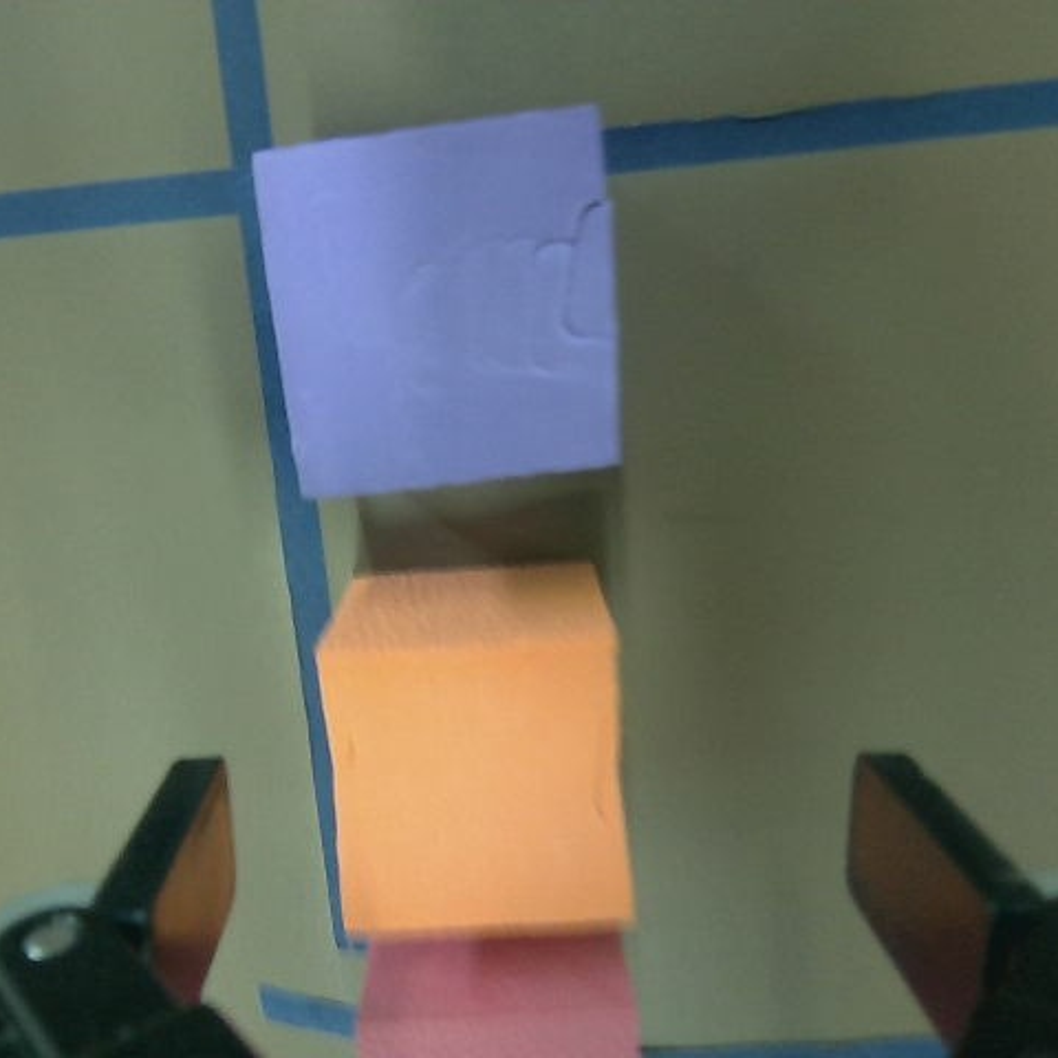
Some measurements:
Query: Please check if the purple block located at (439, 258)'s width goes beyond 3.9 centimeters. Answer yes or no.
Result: Yes
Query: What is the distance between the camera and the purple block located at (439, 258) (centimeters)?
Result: 17.8 centimeters
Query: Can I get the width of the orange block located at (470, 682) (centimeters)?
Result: 5.6 centimeters
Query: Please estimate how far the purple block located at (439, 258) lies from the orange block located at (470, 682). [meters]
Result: 0.079 meters
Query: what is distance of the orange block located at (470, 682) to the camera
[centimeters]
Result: 19.9 centimeters
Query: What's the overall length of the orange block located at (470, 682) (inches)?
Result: 3.1 inches
